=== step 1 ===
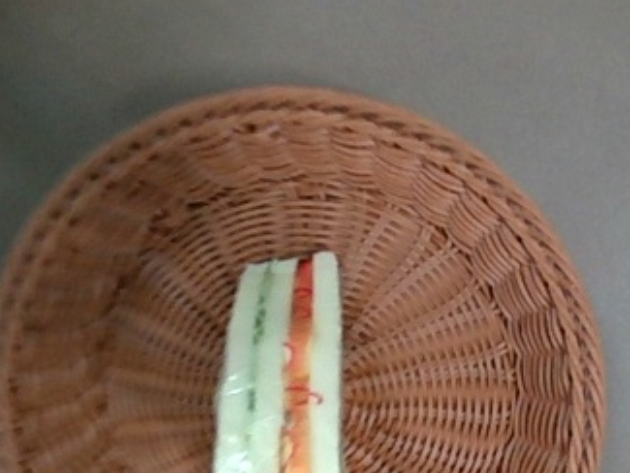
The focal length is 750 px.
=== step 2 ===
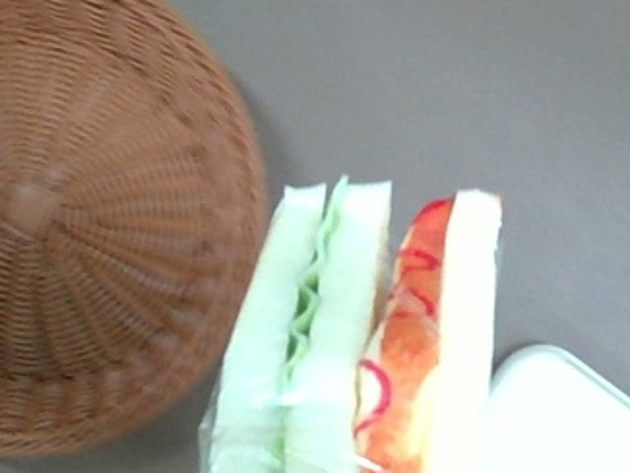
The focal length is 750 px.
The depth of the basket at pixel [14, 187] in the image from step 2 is 50.4 cm.
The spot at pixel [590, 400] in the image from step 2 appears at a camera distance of 49.1 cm.
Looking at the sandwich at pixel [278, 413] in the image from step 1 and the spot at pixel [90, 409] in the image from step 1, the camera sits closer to the sandwich at pixel [278, 413] in the image from step 1.
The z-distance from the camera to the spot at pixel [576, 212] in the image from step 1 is 37.5 cm.
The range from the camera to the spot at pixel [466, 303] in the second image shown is 11.8 cm.
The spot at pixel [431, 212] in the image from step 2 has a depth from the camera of 13.5 cm.
